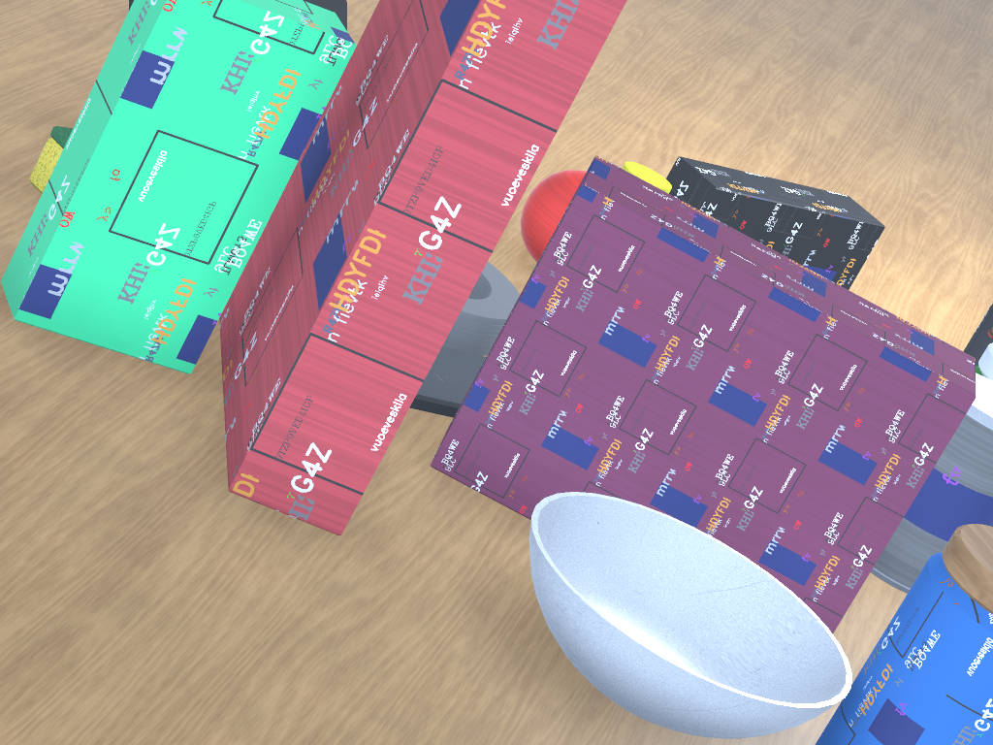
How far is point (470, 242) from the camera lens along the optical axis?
1.35 meters

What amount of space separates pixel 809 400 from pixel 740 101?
1049 mm

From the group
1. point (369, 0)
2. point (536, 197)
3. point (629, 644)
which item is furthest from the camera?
point (369, 0)

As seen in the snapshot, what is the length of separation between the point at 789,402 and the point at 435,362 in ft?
0.73

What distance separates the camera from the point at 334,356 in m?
1.36

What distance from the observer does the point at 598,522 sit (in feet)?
4.79

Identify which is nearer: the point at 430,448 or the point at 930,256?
the point at 430,448

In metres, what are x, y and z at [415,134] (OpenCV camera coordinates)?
(-0.034, -0.101, 1.326)

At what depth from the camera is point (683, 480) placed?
150.8 centimetres

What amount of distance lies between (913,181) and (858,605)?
96.8 centimetres

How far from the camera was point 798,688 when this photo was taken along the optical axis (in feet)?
4.69

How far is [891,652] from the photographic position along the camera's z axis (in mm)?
1392

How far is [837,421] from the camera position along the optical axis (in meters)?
1.49

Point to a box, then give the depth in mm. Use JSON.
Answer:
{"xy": [175, 173], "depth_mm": 1427}

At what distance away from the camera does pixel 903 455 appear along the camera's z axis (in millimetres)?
1489

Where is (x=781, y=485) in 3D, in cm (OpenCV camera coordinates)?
(13.7, 5.4, 150.2)

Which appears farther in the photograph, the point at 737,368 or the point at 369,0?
the point at 369,0

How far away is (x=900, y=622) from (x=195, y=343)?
356 mm
